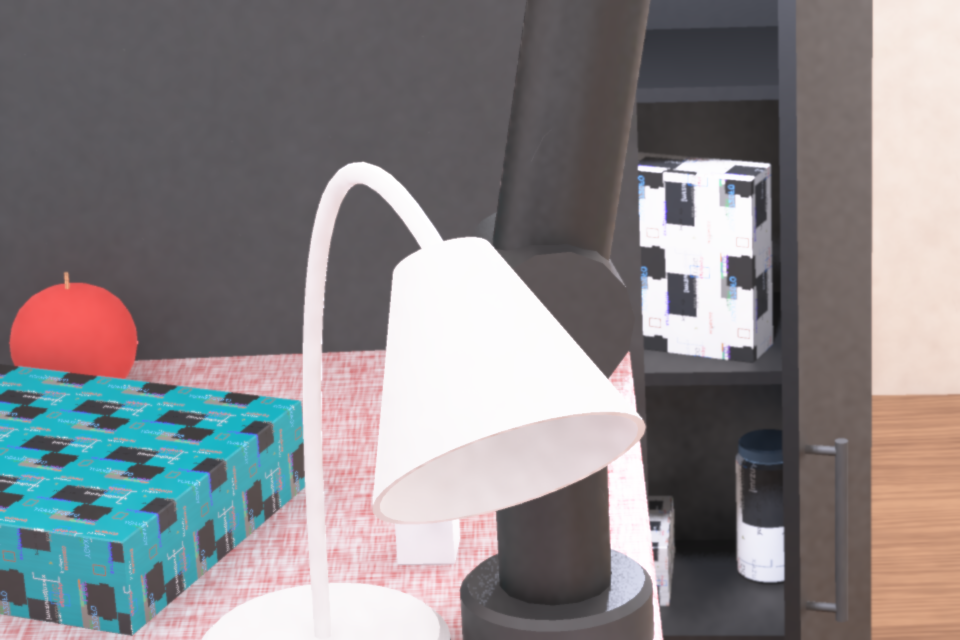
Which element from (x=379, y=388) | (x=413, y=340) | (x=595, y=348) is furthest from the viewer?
(x=379, y=388)

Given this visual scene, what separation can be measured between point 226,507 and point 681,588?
1.385 meters

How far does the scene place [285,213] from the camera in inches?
65.70

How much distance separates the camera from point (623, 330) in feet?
3.960

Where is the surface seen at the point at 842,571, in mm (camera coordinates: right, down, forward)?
(308, 213, 2205)

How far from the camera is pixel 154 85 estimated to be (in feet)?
5.381

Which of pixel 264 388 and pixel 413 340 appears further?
pixel 264 388

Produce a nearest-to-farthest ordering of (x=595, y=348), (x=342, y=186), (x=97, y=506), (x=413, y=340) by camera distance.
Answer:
1. (x=413, y=340)
2. (x=342, y=186)
3. (x=595, y=348)
4. (x=97, y=506)

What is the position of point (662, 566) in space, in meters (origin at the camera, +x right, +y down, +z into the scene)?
(0.189, 0.255, 2.687)

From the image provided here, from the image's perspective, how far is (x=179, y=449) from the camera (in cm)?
142.2

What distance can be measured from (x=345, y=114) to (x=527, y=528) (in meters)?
0.468

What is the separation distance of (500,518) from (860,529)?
1.290 metres

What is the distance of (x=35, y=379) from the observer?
1.533 meters

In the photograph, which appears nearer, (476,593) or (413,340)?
(413,340)

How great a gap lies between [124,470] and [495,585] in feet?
0.766

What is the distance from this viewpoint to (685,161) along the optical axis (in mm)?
2552

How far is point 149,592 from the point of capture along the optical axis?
134.3 centimetres

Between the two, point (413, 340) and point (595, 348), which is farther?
point (595, 348)

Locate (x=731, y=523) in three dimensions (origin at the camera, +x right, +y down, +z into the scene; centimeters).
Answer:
(27.5, 22.2, 283.8)

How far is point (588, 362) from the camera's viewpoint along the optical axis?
991 mm

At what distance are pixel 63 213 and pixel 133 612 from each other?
414mm

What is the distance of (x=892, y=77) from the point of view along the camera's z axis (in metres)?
3.825

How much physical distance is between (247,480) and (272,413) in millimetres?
50
